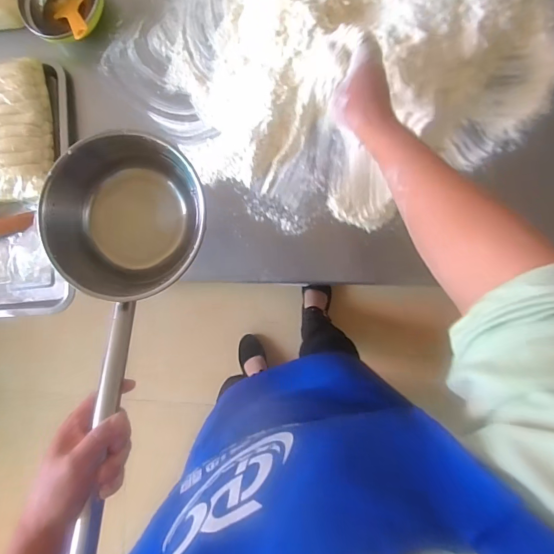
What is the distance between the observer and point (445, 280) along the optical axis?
1.300 feet

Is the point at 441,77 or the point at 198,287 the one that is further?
the point at 198,287

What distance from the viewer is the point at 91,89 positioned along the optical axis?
0.61m

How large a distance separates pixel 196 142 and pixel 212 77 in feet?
0.35

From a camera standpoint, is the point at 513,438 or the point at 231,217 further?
the point at 231,217

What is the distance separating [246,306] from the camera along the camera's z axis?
143.4cm

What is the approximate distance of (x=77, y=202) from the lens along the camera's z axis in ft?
1.43

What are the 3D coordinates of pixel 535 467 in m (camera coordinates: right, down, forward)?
(0.121, 0.089, 0.227)

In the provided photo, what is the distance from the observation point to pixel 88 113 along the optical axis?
61.1cm

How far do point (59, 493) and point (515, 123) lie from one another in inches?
28.31

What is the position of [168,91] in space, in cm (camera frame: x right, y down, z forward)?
(-18.0, -30.7, 60.5)

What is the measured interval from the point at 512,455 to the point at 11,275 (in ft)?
2.17

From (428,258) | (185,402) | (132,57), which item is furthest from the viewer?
(185,402)

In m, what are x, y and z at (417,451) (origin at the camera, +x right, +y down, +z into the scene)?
(0.076, 0.098, 0.258)

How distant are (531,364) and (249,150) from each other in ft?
1.44

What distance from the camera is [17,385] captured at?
1.88m

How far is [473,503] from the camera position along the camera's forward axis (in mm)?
226

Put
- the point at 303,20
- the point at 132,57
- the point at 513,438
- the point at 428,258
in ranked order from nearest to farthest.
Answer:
the point at 513,438 → the point at 428,258 → the point at 303,20 → the point at 132,57

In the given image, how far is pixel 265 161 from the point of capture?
602 mm

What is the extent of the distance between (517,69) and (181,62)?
50.0 centimetres

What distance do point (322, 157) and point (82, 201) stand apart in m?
0.35

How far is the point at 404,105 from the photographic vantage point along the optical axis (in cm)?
57.4
